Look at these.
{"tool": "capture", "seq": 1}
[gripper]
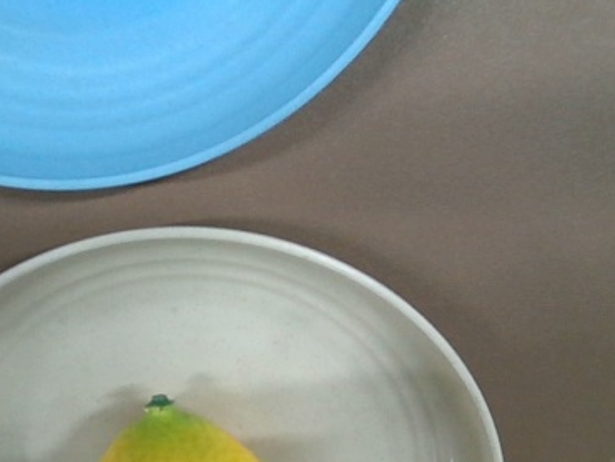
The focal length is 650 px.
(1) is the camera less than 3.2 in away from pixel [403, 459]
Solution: No
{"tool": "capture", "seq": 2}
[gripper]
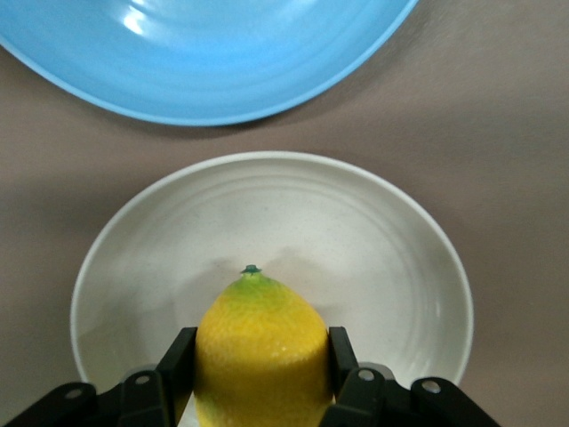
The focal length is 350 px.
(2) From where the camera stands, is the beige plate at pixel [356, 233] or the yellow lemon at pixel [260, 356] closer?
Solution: The yellow lemon
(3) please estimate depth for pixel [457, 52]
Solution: 5.9 in
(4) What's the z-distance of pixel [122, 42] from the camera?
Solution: 5.2 in
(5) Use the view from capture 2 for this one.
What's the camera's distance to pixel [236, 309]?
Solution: 5.5 in
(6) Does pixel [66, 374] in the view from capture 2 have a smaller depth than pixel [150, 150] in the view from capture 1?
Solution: No
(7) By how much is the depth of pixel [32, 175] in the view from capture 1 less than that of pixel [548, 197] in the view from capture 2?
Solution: 0.9 in
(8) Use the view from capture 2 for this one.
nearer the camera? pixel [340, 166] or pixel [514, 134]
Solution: Pixel [340, 166]
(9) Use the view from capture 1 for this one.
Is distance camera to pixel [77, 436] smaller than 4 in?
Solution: No
